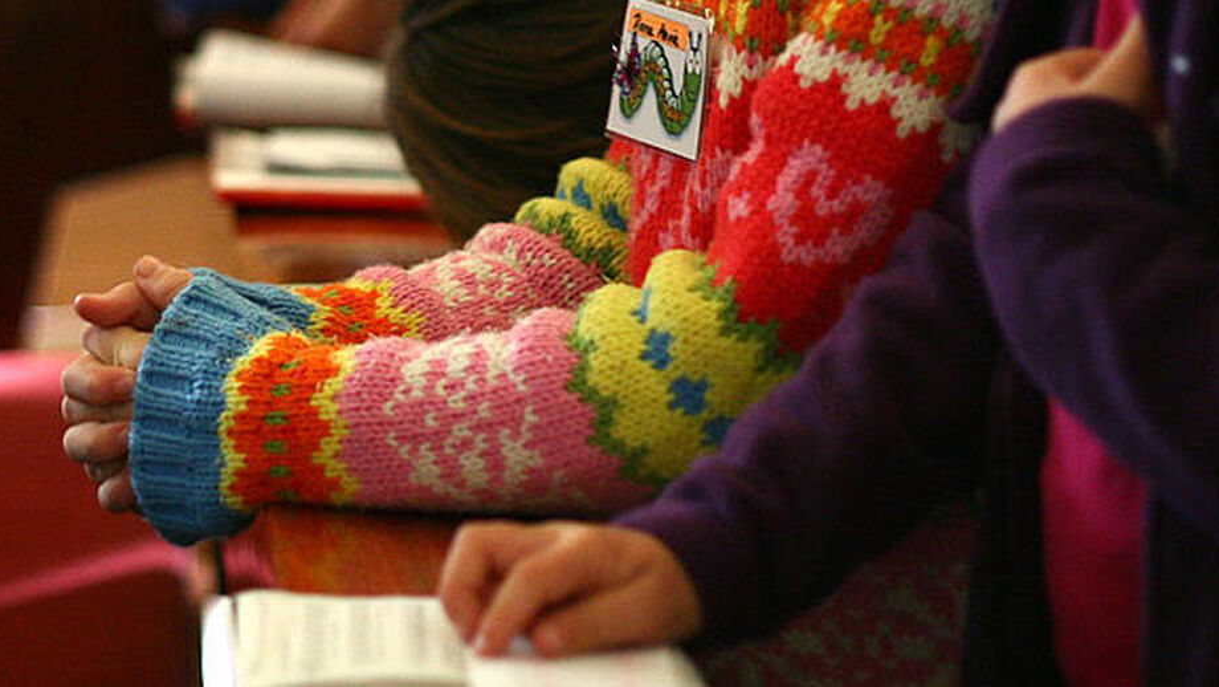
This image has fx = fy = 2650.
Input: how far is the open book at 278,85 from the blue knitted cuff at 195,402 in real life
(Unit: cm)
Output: 92.1
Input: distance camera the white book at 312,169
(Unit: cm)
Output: 170.5
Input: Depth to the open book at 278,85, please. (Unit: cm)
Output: 186.7
